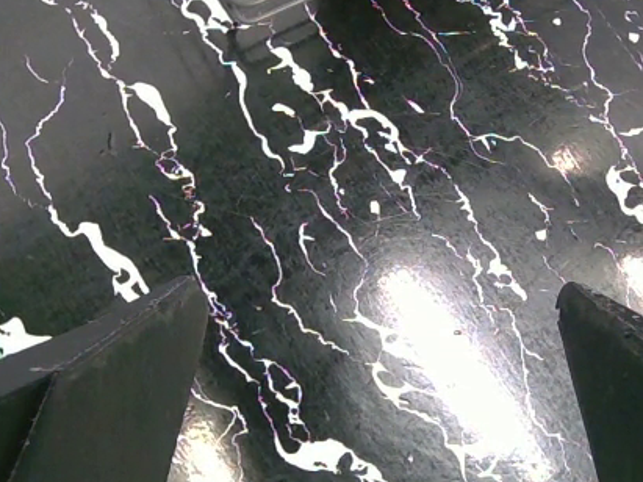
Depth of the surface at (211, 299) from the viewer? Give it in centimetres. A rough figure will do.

30

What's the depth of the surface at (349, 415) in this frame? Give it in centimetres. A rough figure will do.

29

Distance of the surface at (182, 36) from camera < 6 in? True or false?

False

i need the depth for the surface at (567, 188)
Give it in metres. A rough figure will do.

0.32

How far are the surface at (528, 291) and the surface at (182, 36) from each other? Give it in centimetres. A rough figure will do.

22

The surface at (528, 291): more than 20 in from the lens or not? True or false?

False

